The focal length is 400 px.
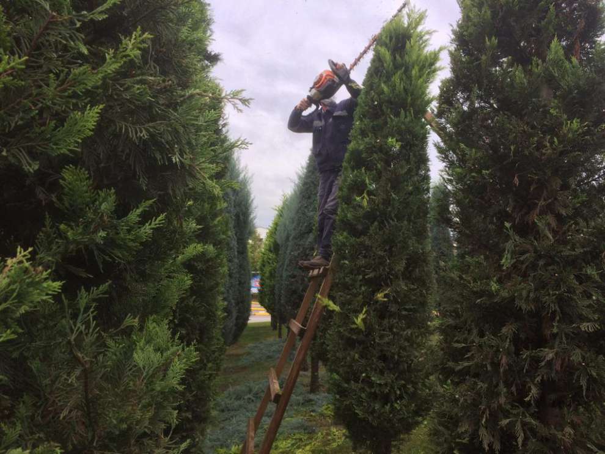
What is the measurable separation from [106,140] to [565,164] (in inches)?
115

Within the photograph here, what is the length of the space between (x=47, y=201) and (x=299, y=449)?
14.9 ft

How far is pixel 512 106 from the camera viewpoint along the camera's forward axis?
305 centimetres

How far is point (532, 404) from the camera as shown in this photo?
8.61 feet

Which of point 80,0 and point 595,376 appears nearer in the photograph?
point 80,0

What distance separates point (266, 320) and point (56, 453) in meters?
25.5

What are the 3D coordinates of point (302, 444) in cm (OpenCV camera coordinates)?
(0, 283, 514)

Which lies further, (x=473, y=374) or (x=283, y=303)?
(x=283, y=303)

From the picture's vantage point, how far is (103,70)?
58.4 inches

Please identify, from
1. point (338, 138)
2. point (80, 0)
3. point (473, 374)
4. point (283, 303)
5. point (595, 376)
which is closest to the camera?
point (80, 0)

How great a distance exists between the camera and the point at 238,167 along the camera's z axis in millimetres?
10344

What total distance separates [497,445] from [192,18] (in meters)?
3.42

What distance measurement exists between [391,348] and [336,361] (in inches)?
24.7

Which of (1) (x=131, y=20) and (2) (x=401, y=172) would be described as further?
(2) (x=401, y=172)

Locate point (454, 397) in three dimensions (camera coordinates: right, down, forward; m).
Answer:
(1.13, 1.26, 2.93)

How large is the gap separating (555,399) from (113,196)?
304 centimetres

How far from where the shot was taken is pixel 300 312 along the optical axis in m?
4.37

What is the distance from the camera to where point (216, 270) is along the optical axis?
186 inches

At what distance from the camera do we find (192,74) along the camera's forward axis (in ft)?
7.03

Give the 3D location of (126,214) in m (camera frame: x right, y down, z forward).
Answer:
(-0.84, -0.06, 1.89)

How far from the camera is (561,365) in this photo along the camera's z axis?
2654 millimetres

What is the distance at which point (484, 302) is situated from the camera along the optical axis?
2834 millimetres

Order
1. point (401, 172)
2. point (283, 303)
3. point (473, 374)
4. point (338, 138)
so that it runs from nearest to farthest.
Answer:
point (473, 374)
point (401, 172)
point (338, 138)
point (283, 303)
